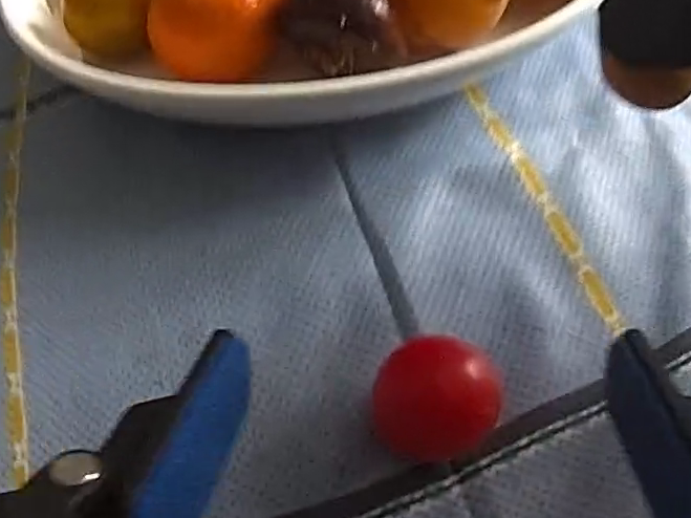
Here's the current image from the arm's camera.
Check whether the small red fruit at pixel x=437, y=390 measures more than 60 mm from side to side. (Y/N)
N

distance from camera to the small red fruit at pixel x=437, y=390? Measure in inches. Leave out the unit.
4.9

